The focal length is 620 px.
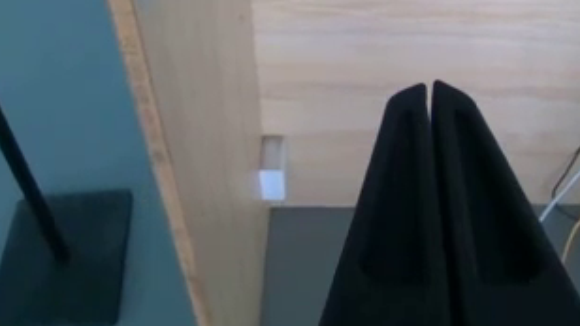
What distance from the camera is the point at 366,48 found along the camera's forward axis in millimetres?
947

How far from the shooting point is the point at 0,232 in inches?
46.71

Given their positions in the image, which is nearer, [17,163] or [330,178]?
[17,163]

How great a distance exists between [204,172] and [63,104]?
2.962 ft

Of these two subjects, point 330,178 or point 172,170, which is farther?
point 330,178

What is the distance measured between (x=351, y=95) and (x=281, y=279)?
36.1cm

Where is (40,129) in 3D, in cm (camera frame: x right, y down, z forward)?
(-49.1, -7.0, 135.0)

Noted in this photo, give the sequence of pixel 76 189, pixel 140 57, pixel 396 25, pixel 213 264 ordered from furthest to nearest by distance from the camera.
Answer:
1. pixel 76 189
2. pixel 396 25
3. pixel 213 264
4. pixel 140 57

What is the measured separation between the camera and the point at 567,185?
118.0 cm

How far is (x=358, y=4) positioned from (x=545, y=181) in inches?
22.55

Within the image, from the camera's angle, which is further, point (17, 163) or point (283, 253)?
point (283, 253)

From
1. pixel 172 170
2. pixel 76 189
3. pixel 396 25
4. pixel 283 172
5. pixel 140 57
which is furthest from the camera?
pixel 76 189

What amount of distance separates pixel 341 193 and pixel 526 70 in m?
0.425

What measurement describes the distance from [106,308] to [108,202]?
203 millimetres

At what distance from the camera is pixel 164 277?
1.123 meters

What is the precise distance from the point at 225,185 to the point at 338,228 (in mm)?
551

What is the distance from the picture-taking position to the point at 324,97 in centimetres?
102.3

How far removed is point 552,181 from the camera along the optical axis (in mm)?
1189

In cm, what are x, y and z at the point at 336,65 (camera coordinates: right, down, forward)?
(7.6, -15.3, 97.4)

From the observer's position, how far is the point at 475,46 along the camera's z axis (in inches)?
36.95

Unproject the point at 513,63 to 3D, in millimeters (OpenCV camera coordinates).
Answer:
(362, -160, 963)

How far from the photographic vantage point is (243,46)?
82.6 cm

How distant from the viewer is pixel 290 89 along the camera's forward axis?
1013 mm
